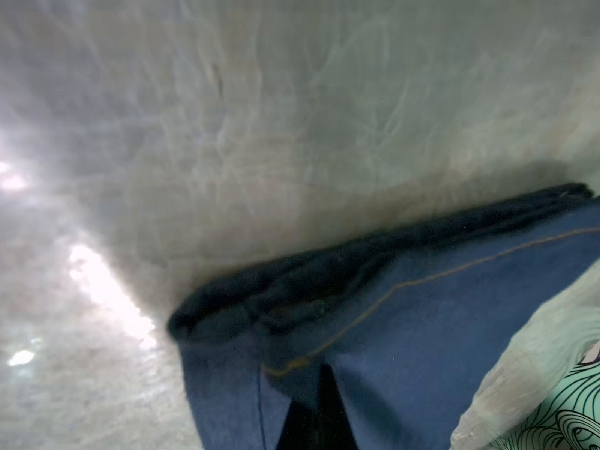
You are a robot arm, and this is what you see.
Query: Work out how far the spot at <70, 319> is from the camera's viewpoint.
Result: roughly 6.4 cm
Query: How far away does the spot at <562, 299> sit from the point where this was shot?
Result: roughly 16.4 cm
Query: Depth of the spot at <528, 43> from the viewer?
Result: roughly 6.3 cm
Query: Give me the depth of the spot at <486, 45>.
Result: roughly 6.0 cm
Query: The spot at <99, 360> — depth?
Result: roughly 7.2 cm
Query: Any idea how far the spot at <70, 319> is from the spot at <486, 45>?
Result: roughly 11.9 cm
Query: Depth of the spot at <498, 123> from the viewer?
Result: roughly 7.4 cm
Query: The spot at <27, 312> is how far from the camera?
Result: roughly 5.9 cm
